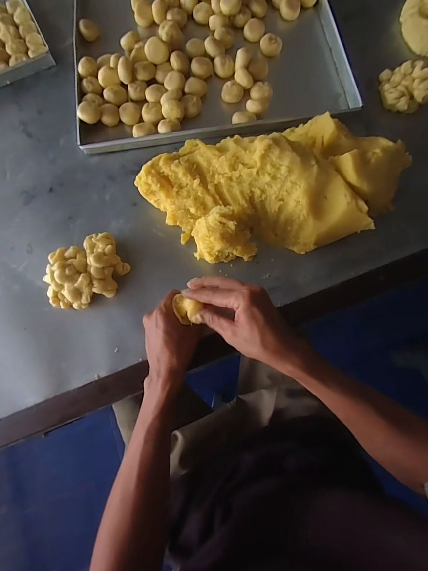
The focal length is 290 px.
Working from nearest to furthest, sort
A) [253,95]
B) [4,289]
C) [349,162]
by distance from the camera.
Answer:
[349,162] → [4,289] → [253,95]

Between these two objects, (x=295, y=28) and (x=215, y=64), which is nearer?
(x=215, y=64)

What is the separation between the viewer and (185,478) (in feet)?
1.541

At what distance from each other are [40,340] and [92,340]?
8.4cm

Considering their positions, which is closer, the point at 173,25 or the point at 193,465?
the point at 193,465

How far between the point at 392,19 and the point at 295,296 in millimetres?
634

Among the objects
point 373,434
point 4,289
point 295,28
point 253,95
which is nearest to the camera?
point 373,434

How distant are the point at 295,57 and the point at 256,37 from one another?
10.6 centimetres

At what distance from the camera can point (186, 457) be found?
0.484 metres

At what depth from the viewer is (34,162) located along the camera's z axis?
1.684 feet

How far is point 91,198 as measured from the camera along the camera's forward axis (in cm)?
50.5

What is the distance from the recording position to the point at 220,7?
1.855 feet

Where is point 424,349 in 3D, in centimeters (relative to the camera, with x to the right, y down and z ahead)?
(83.4, 25.2, 119.3)

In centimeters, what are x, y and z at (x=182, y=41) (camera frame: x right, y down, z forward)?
(-6.1, -47.5, 55.1)

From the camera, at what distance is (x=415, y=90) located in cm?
51.7

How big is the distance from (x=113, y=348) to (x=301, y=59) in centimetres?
69.2

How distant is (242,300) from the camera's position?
0.323 m

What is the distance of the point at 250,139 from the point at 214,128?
0.345 feet

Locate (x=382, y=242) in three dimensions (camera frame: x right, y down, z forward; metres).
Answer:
(0.268, -0.069, 0.473)

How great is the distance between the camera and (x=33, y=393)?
16.64 inches

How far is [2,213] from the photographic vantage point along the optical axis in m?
0.487

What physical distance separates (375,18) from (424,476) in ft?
2.644
